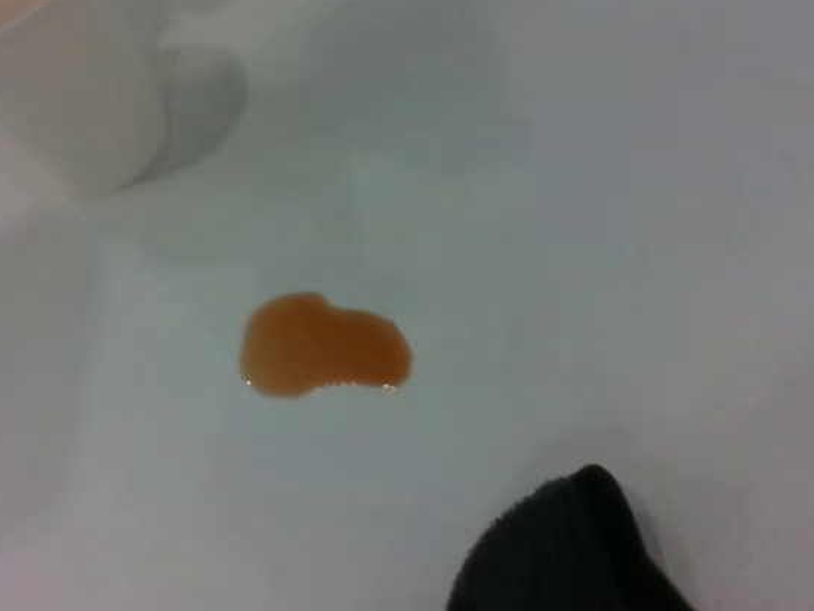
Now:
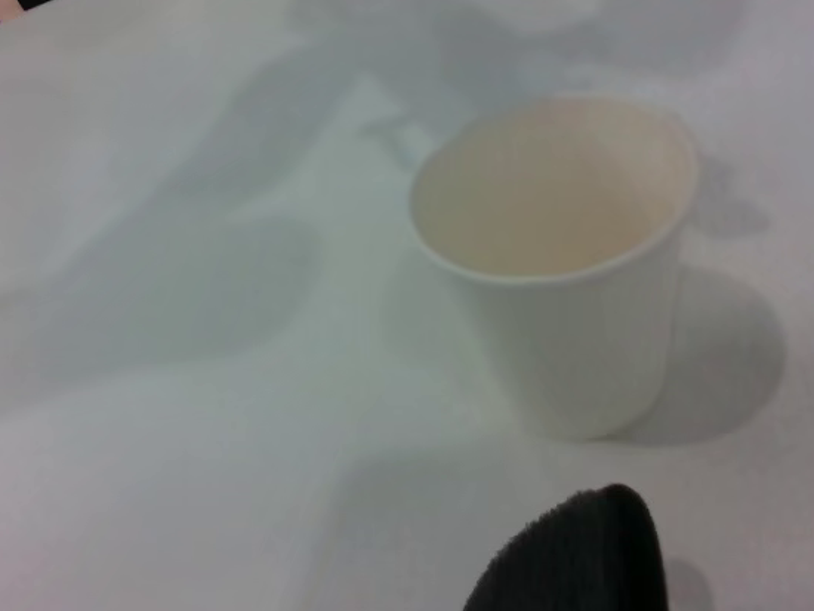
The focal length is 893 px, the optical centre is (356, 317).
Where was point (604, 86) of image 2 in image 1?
out of view
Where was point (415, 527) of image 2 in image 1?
[5, 299]
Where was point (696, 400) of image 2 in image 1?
[199, 138]
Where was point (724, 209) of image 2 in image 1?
out of view
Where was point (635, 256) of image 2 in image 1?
[58, 6]
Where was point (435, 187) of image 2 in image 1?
out of view
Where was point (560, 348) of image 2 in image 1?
[47, 105]
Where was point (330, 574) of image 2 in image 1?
out of view
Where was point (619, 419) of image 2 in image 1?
[144, 168]
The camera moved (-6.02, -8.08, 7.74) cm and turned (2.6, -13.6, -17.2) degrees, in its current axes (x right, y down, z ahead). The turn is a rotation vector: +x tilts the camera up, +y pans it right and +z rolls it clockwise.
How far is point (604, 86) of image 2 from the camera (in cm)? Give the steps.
Match in image 1: out of view, so can't triangulate
Depth ≈ 38.1 cm
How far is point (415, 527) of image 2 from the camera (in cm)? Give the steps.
Match in image 1: (5, 299)
Lens distortion: small
Corrected for the turn = (5, 299) rotated by (-2.6, 13.6, 17.2) degrees = (244, 273)
Parallax in y = 273 − 527 = -254 px
Pixels from centre = 273 − 317 = -44 px
Depth = (focal length × move down − pixels from centre × move ahead) ÷ parallax = (893 × (-8.08) − (-44) × 7.74) ÷ (-254) = (-7215.44 − (-340.56)) ÷ (-254) = -6874.88 ÷ (-254) = 27.1 cm
